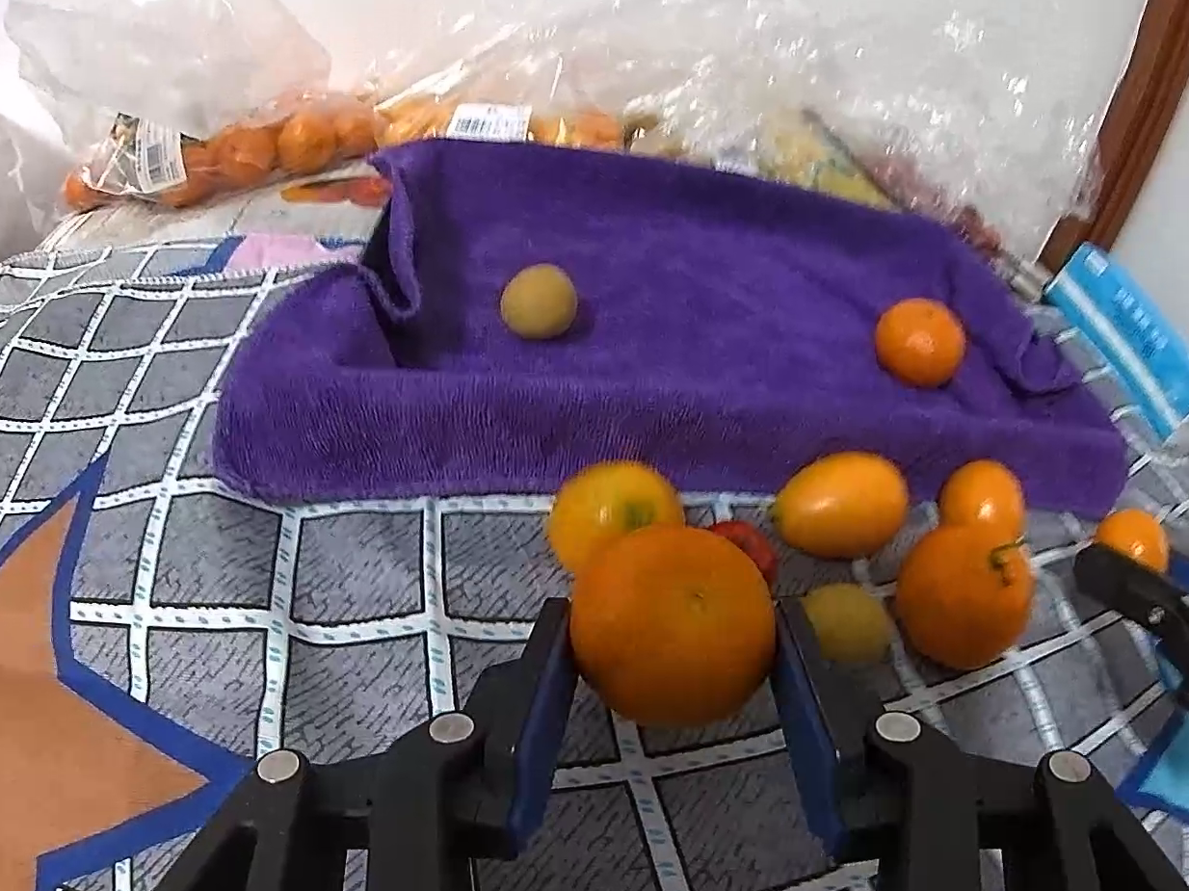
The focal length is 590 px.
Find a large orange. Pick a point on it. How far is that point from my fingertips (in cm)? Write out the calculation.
Where the fingertips would meet: pixel (672, 619), depth ~ 13.1 cm
Large orange: pixel (669, 611), depth ~ 9.8 cm
Ahead = object depth - fingertip depth = 9.8 - 13.1 = -3.3 cm
Right of the fingertips ~ 0.0 cm
Down from the fingertips ~ -1.0 cm
Total distance = sqrt(ahead**2 + right**2 + down**2) = sqrt((-3.3)**2 + 0.0**2 + (-1.0)**2) = 3.4 cm
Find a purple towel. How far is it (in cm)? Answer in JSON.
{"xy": [717, 354], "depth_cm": 23.0}
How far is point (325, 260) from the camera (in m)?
0.219
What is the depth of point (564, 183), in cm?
28.0
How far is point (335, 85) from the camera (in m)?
0.316
